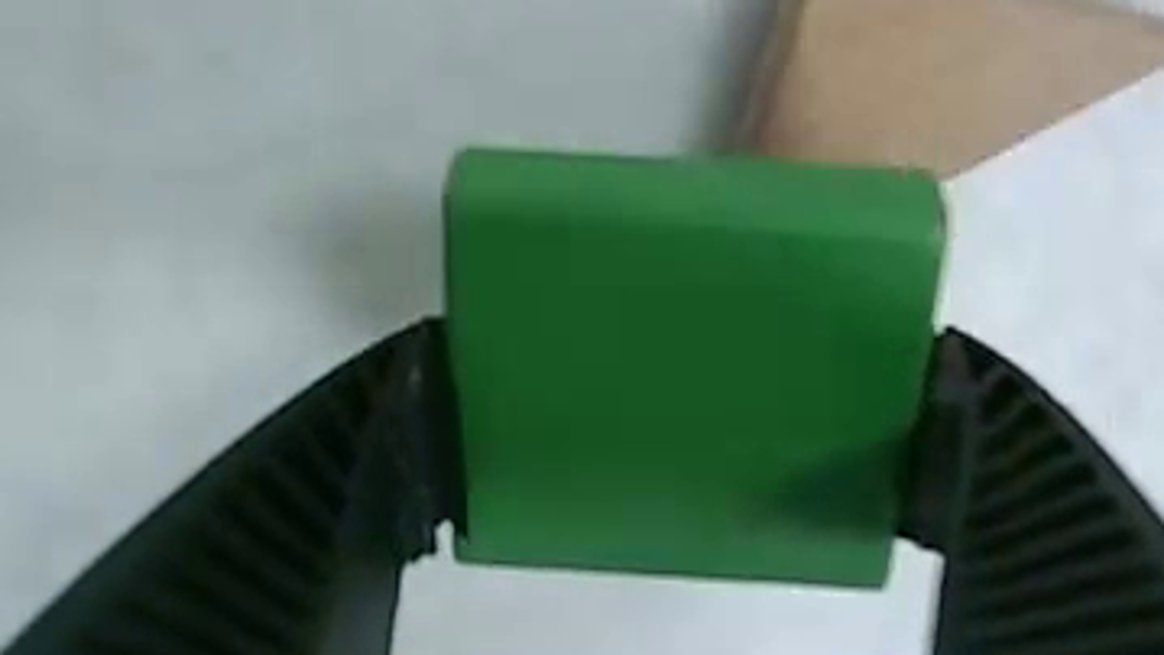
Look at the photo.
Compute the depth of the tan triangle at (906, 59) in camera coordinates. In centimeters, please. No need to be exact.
12 cm

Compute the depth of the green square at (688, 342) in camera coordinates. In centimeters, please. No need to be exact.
11 cm

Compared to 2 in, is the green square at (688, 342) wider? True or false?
False

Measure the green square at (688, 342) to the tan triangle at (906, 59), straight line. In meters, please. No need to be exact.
0.03 m

